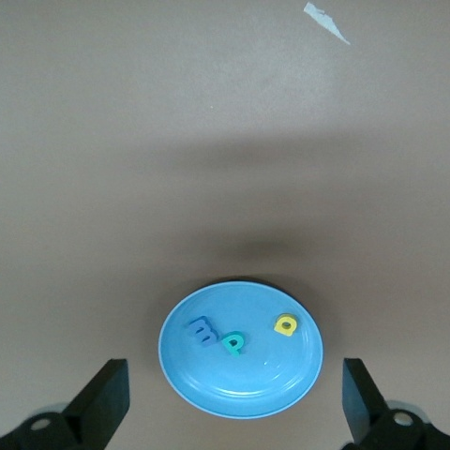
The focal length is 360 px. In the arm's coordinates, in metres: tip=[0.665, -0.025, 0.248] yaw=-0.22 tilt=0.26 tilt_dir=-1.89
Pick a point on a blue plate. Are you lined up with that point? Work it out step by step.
Blue plate: at (236, 367)
Where the gripper would land: (255, 206)
Error right in the image ≈ -0.029 m
Error up in the image ≈ -0.210 m
Image right, in the arm's axes = (cos(yaw), sin(yaw)) = (cos(-0.22), sin(-0.22)) = (0.976, -0.218)
Image up, in the arm's axes = (-sin(yaw), cos(yaw)) = (0.218, 0.976)
Move = error right × image right + error up × image up = -0.029 × (0.976, -0.218) + (-0.210) × (0.218, 0.976) = (-0.074, -0.199) m
Goal = tip + move = (0.665, -0.025) + (-0.074, -0.199) = (0.591, -0.224) m
Distance to move = √((-0.074)² + (-0.199)²) = 0.212 m
Lined up (within 0.02 m)? 0.212 ≥ 0.02, so no
